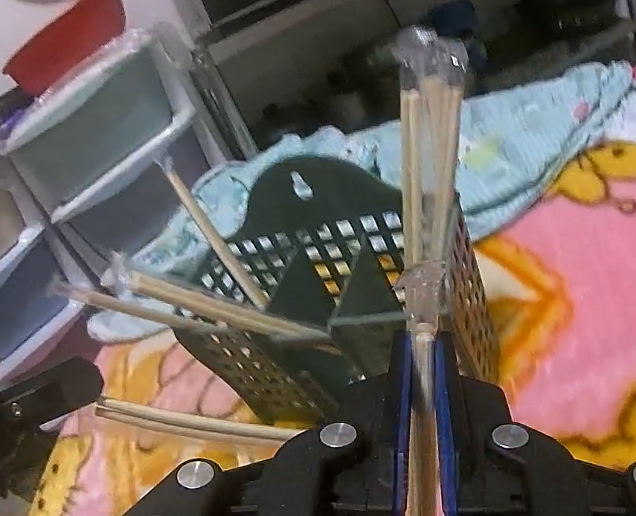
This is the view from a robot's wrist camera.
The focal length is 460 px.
Operator: Which is nearer to the camera, would you say: the surface at 255,127 or the surface at 373,162?
Robot: the surface at 373,162
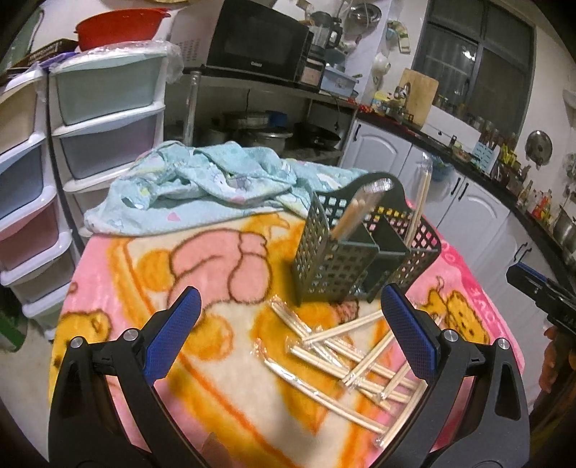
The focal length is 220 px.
Operator: Which is nearer to the camera, would you say: the surface at 306,175 or the surface at 341,108?
Robot: the surface at 306,175
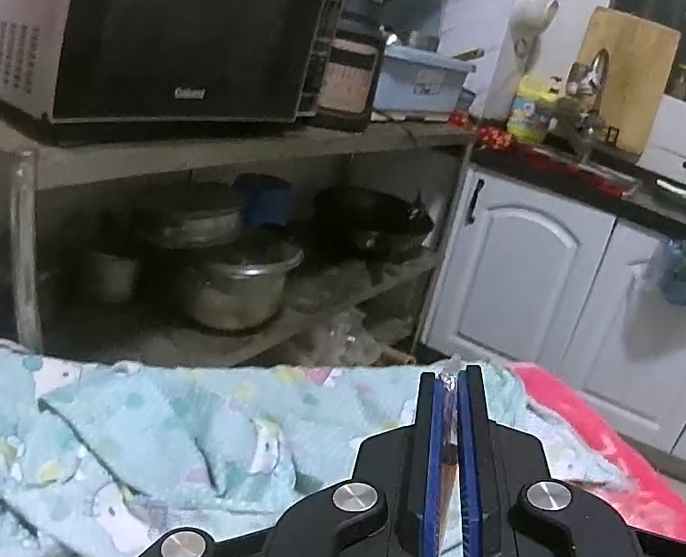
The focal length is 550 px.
Operator: Which is nearer to the camera, would you say: the surface at 390,522 or the surface at 652,111?
Robot: the surface at 390,522
